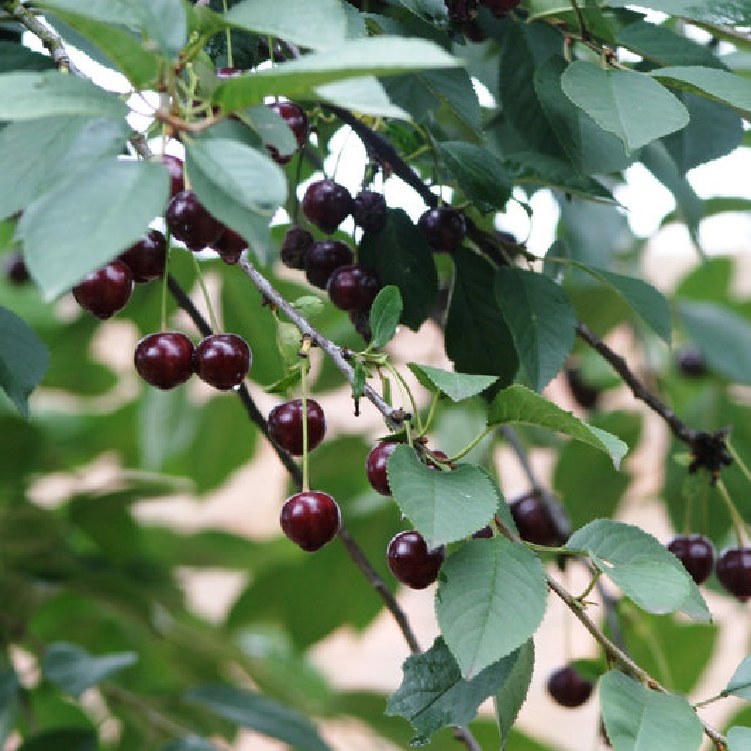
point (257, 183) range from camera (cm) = 43
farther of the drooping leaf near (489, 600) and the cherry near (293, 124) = cherry
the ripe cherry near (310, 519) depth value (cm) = 54
